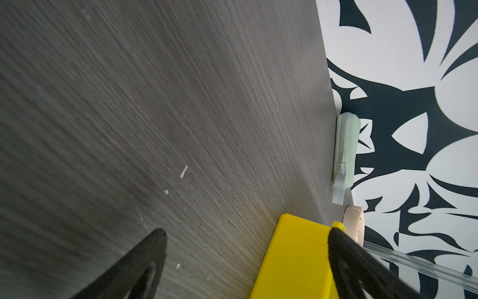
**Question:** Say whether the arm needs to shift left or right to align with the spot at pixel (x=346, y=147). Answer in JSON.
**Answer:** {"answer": "right"}

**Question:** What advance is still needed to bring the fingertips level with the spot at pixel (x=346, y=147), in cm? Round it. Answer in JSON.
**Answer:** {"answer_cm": 29}

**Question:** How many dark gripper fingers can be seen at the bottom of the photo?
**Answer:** Two fingers

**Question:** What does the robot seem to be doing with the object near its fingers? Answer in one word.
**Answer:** Grasping

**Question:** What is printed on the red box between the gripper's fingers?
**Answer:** The box-like object by the gripper's fingers is yellow, not red, and no print can be seen on it.

